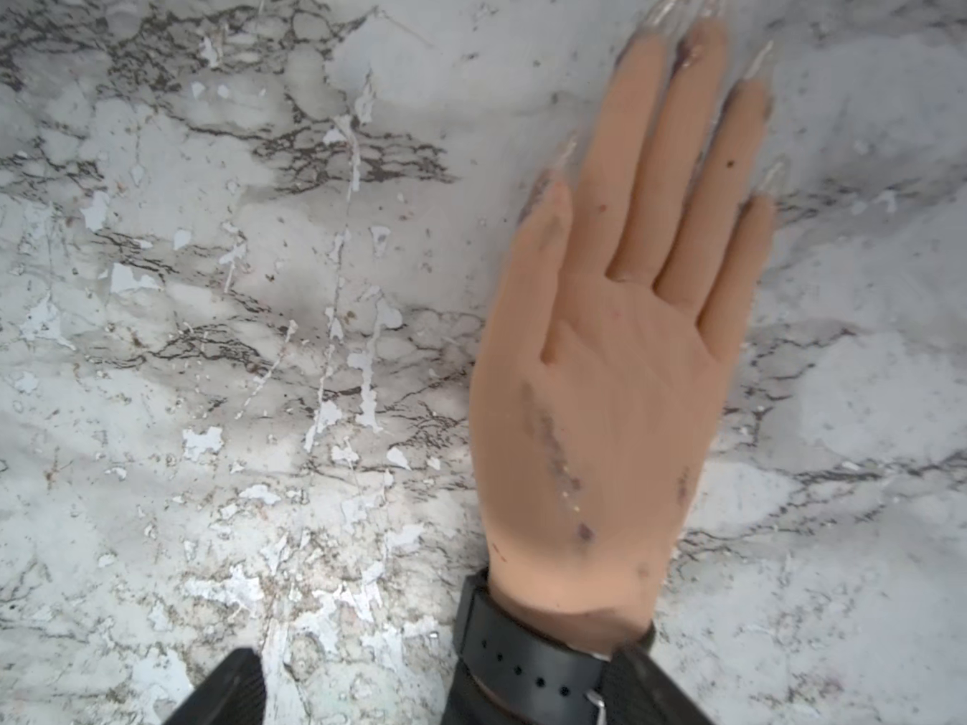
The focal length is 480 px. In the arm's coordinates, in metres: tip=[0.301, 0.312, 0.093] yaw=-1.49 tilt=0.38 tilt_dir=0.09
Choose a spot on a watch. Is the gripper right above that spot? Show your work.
Watch: pixel (544, 679)
Going straight down, the gripper lands at: (424, 526)
Gap right in the image ~ 0.034 m
Gap up in the image ~ -0.024 m
Image right, in the arm's axes = (cos(yaw), sin(yaw)) = (cos(-1.49), sin(-1.49)) = (0.081, -0.997)
Image up, in the arm's axes = (-sin(yaw), cos(yaw)) = (0.997, 0.081)
Move = gap right * image right + gap up * image up = 0.034 * (0.081, -0.997) + (-0.024) * (0.997, 0.081) = (-0.021, -0.036) m
New position = tip + move = (0.301, 0.312) + (-0.021, -0.036) = (0.280, 0.276) m
Distance to move = sqrt((-0.021)**2 + (-0.036)**2) = 0.042 m
Lined up (within 0.02 m)? 0.042 >= 0.02, so no
